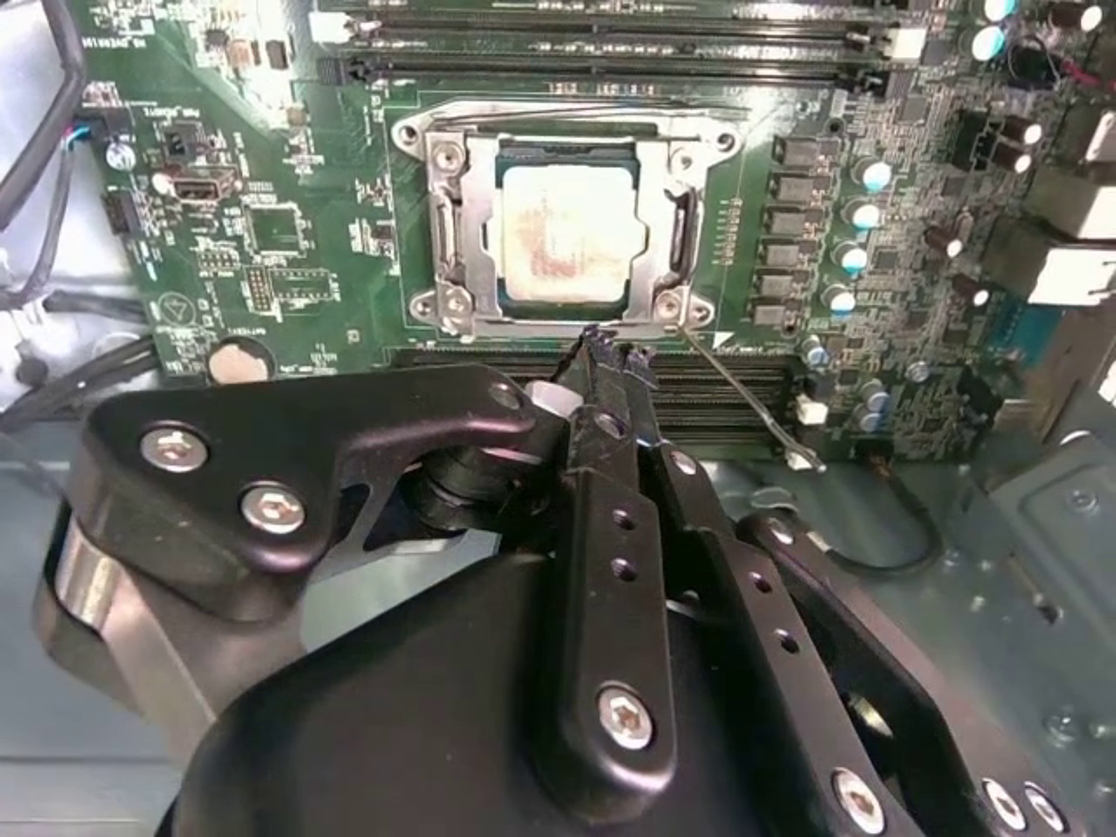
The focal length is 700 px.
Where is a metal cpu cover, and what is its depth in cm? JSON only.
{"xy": [586, 218], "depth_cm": 20.9}
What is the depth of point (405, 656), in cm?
6.6
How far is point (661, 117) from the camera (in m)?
0.199
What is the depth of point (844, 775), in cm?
6.6
